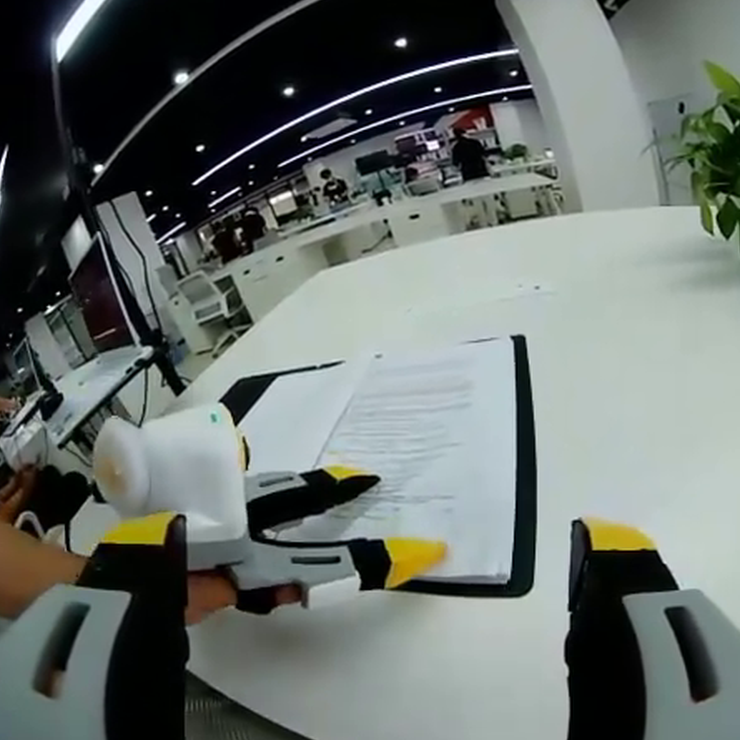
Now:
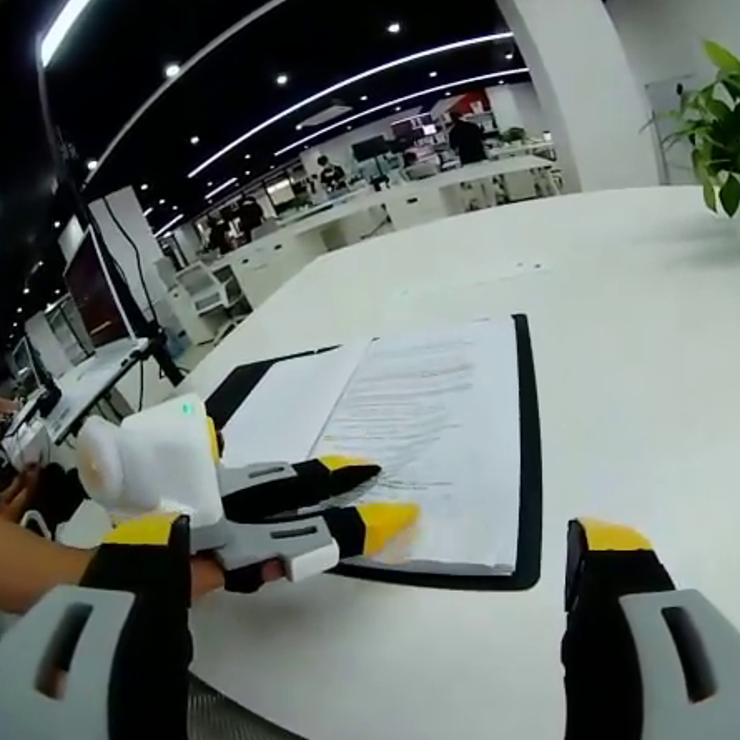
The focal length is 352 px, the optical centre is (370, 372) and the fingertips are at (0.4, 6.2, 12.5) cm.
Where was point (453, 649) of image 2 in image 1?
[451, 652]
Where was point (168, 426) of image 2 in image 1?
[197, 435]
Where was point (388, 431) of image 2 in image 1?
[390, 445]
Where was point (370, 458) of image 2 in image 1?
[372, 469]
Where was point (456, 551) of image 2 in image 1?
[456, 561]
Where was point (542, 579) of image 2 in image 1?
[536, 587]
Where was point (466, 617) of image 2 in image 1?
[466, 624]
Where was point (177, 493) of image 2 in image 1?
[203, 504]
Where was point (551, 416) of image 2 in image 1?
[546, 434]
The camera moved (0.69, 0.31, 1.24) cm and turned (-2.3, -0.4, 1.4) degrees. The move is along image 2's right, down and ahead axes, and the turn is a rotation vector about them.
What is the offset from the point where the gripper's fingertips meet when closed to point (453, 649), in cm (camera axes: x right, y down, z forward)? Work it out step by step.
Match in image 1: (451, 652)
Lens distortion: too large to triangulate
Depth by eye: about 14.4 cm
Right of the camera: about 4.5 cm
Down from the camera: about 15.1 cm
Offset = (right, down, depth) - fingertips = (4.5, 15.1, 14.4) - (0.4, 6.2, 12.5) = (4.1, 8.9, 1.9) cm
Between the fingers? no
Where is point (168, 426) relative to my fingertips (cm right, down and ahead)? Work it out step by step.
Match in image 1: (197, 435)
Lens distortion: too large to triangulate
Depth by eye: about 14.3 cm
Right of the camera: about -9.4 cm
Down from the camera: about 2.5 cm
Offset = (right, down, depth) - fingertips = (-9.4, 2.5, 14.3) - (0.4, 6.2, 12.5) = (-9.8, -3.7, 1.8) cm
Between the fingers? no
